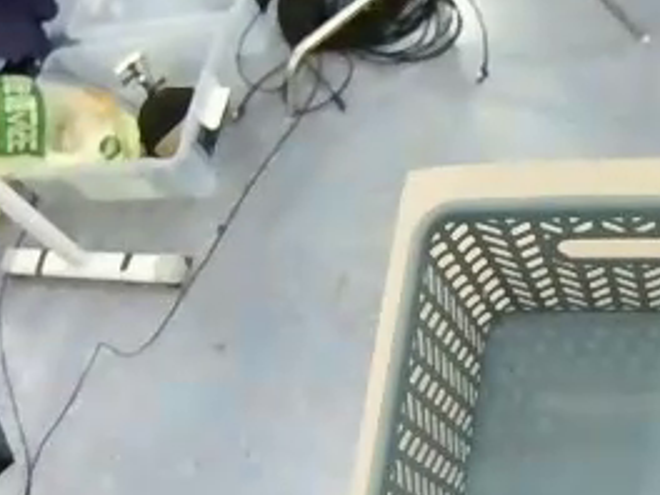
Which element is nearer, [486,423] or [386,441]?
[386,441]

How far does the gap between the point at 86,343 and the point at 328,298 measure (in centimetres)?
56.1

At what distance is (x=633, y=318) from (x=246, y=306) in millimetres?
1270

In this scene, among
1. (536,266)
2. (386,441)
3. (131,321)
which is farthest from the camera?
(131,321)

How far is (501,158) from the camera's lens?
167.4cm

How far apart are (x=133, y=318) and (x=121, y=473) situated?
32.8cm

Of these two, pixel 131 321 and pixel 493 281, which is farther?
pixel 131 321

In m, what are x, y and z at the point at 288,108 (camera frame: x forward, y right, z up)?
(1.953, -0.093, 0.298)

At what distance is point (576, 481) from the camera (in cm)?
50.1

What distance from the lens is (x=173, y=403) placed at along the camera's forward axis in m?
1.716

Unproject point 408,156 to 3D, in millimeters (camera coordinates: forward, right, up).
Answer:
(1760, 151, 178)

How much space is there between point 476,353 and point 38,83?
1662 millimetres

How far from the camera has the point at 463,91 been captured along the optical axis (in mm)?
1783

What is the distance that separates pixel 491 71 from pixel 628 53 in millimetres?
279

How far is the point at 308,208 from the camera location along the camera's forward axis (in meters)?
1.801

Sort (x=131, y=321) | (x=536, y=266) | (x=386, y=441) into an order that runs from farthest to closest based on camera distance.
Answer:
(x=131, y=321) → (x=536, y=266) → (x=386, y=441)

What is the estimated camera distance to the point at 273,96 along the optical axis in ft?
6.520

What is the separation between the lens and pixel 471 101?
1767 millimetres

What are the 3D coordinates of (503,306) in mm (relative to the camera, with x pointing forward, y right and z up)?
(559, 108, -37)

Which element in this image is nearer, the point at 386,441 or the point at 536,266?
the point at 386,441

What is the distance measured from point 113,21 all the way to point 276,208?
2.644ft

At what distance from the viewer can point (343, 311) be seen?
65.21 inches

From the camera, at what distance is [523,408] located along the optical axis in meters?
0.534
